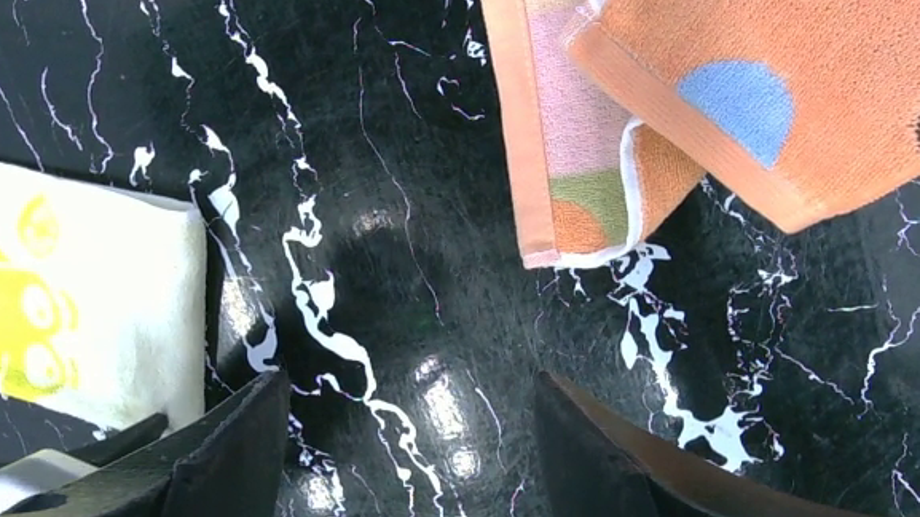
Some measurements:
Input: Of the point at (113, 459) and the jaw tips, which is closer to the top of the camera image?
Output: the jaw tips
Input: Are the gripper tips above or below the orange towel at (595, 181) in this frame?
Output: below
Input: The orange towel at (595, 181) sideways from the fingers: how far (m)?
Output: right 0.07 meters
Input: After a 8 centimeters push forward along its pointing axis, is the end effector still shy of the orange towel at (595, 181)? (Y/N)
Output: Y
